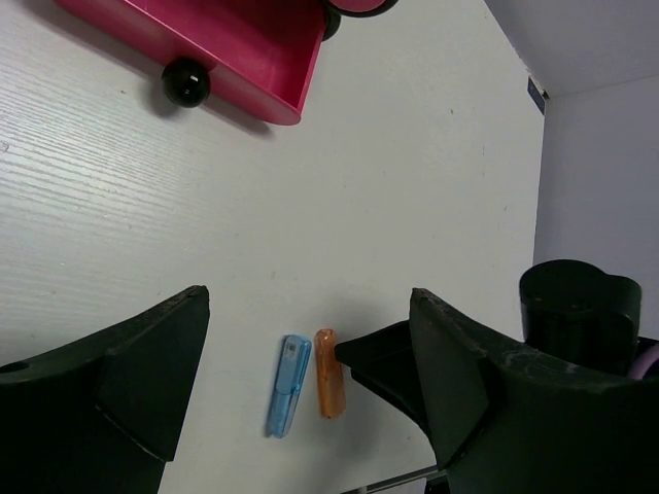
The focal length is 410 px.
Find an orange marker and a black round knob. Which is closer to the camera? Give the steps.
Orange marker: at (327, 369), depth ≈ 38.1 cm
Black round knob: at (186, 81), depth ≈ 25.2 cm
Comparison: 25.2 < 38.1
Closer: black round knob
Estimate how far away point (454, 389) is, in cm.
9.8
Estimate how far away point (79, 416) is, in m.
0.072
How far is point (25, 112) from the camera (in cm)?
21.9
